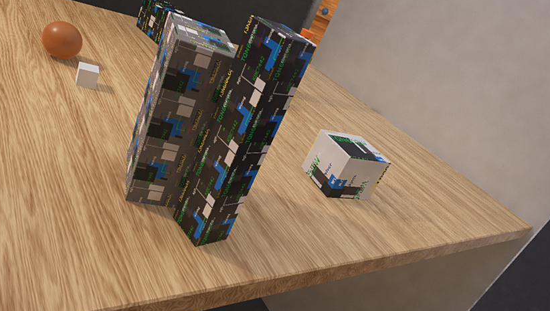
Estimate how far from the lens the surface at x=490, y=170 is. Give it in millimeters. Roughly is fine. ~961 mm
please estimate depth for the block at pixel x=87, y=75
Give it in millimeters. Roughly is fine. ~581 mm
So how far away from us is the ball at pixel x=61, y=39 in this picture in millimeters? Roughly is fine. ~602 mm
